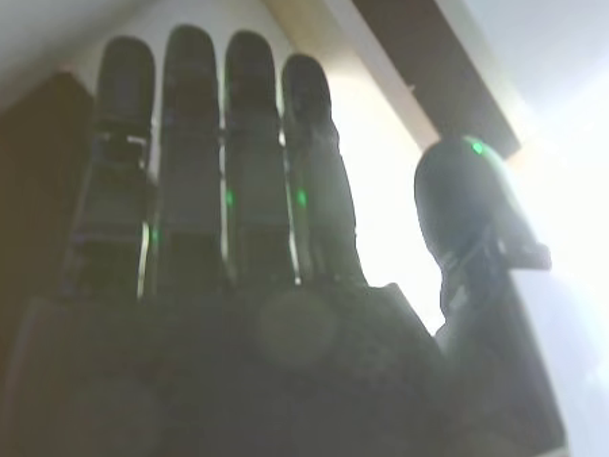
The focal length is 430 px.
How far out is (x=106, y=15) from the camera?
39.5cm

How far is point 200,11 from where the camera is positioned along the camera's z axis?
0.408 meters

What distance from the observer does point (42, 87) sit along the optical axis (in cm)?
44.3

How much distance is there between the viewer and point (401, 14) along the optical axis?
225 mm

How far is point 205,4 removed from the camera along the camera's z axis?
0.408 metres
